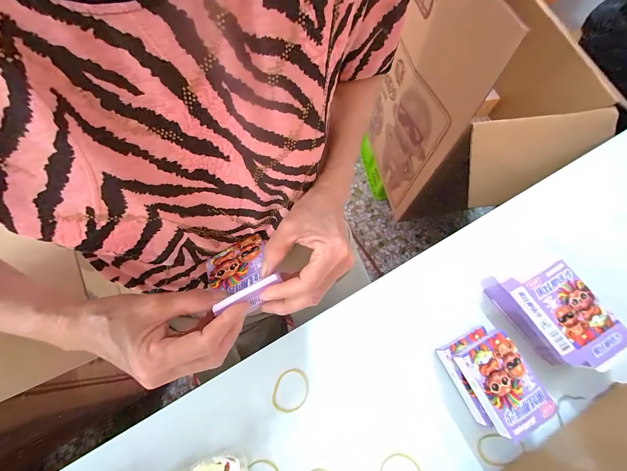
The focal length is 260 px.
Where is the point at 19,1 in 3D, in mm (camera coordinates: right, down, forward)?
(-128, -102, 115)

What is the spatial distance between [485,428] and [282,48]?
431mm

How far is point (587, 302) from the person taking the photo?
32.3 cm

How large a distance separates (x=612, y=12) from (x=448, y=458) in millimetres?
1186

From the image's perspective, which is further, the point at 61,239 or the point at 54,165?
the point at 61,239

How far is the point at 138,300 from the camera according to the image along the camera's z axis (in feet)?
0.702

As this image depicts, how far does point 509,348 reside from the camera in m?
0.304

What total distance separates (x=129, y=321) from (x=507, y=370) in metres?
0.378

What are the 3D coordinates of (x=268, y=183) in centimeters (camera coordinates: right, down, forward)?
(-4.0, -4.7, 23.7)

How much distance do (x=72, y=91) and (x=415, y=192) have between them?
2.548 feet

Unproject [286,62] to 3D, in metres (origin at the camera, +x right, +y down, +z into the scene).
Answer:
(-0.018, -0.117, 0.179)

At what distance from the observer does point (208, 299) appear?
9.02 inches

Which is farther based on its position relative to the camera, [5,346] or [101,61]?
[5,346]

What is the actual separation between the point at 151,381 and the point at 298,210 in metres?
0.184

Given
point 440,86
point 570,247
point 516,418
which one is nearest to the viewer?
point 516,418

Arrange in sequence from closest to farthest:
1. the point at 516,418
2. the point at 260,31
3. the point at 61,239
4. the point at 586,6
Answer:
the point at 260,31
the point at 61,239
the point at 516,418
the point at 586,6

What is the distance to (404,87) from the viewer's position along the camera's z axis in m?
0.652

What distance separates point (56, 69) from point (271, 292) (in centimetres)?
19.0

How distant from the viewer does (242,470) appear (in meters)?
0.281

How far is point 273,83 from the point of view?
18.4 cm

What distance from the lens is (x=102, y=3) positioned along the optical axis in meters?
0.128

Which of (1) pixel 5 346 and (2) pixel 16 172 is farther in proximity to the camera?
(1) pixel 5 346

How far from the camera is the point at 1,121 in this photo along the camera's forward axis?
137 mm
